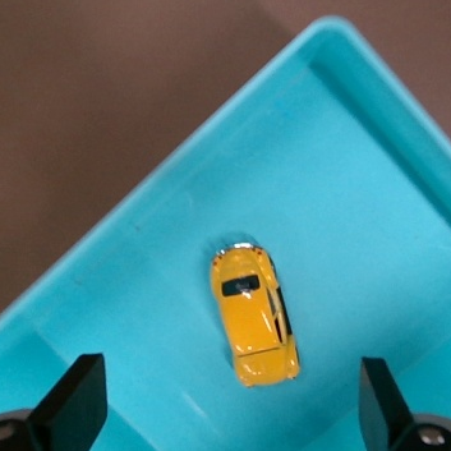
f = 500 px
the car seen at (254, 316) width: 1.8 in
the car seen at (254, 316) tip-to-tip length: 4.1 in
the car seen at (254, 316) depth value: 13.2 in
